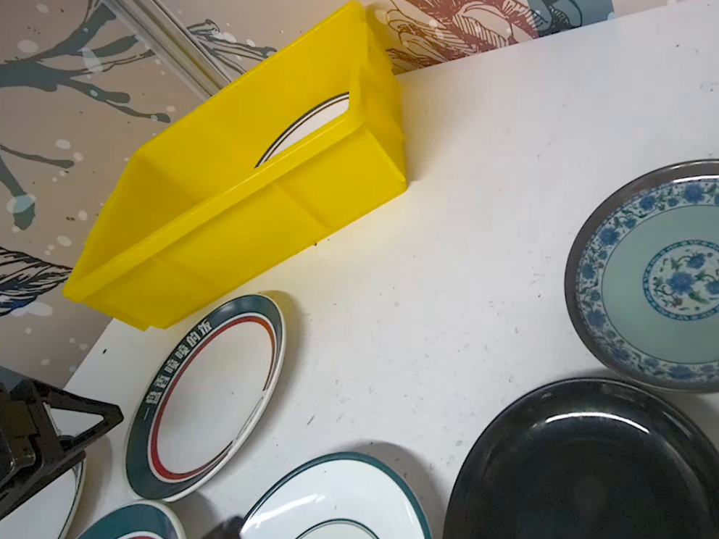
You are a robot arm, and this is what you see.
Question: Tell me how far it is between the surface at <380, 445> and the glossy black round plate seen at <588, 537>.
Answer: 15.6 cm

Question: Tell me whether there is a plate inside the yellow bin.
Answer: Yes, part of a white plate with dark rim lines is visible inside the bin.

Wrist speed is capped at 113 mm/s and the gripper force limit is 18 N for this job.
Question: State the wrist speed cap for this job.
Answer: 113 mm/s

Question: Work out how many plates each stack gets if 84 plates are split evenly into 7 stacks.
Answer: 12 plates

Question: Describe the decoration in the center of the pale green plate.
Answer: It has a round medallion of blue flowers and leaves.

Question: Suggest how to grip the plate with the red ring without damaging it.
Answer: Pinch it gently by the rim.

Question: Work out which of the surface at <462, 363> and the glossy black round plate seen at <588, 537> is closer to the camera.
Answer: the glossy black round plate seen at <588, 537>

